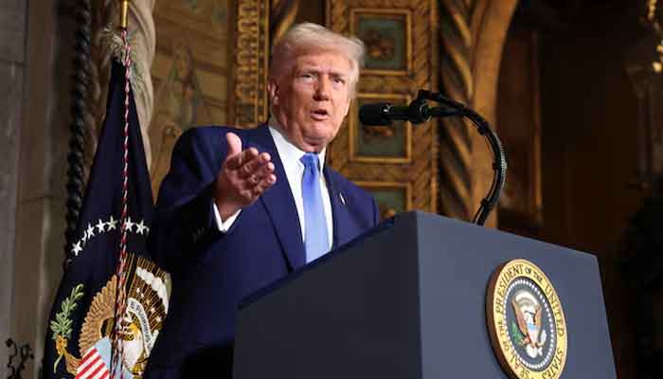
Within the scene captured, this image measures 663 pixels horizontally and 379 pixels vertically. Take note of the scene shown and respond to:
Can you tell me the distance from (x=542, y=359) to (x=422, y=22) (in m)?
8.12

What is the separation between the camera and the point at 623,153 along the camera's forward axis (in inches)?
679

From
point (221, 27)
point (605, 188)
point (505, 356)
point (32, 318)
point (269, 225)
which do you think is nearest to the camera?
point (505, 356)

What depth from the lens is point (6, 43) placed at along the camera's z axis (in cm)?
989

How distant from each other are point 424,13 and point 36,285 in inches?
158

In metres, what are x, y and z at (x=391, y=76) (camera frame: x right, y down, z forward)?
(0.30, -0.56, 12.55)

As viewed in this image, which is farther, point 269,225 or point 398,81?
point 398,81

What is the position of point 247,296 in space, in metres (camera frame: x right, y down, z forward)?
(-0.18, 0.22, 5.29)

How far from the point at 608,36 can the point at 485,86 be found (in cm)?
494

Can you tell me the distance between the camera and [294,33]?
687 centimetres

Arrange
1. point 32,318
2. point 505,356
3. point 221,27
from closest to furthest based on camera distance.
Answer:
point 505,356
point 32,318
point 221,27

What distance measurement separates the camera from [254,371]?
5.03 m

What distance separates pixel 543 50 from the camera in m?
17.6

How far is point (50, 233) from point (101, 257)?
5.11 ft

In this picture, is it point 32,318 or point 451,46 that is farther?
point 451,46

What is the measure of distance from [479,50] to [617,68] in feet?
15.0

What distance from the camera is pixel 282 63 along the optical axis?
22.7 feet

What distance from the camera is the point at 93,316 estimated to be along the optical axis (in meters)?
7.80

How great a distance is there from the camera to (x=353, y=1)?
12662mm

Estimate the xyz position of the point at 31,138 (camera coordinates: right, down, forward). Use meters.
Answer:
(-1.16, -0.20, 9.70)

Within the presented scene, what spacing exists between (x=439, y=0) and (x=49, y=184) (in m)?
3.98

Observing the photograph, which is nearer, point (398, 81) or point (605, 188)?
point (398, 81)

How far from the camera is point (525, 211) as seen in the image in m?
16.1
